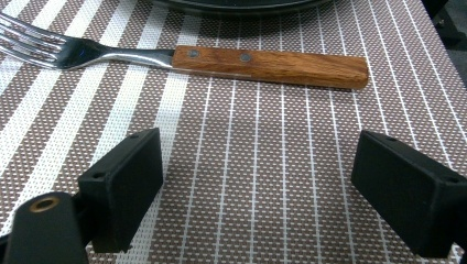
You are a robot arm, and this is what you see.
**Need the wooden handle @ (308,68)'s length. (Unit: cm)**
9.6 centimeters.

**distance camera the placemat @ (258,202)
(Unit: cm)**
9.8 centimeters.

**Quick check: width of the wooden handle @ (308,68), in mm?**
15 millimeters.

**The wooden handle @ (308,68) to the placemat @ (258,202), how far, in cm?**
6.9 centimeters.

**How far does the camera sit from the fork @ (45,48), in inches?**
5.1 inches.

